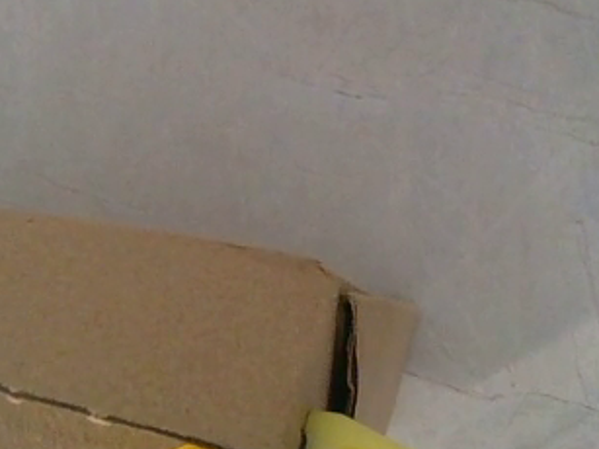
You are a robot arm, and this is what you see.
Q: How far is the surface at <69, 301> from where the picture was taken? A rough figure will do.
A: around 9 centimetres
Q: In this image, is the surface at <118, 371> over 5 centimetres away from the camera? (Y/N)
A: Y
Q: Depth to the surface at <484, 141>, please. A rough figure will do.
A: around 24 centimetres
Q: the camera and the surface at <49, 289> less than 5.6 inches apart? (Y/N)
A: Y
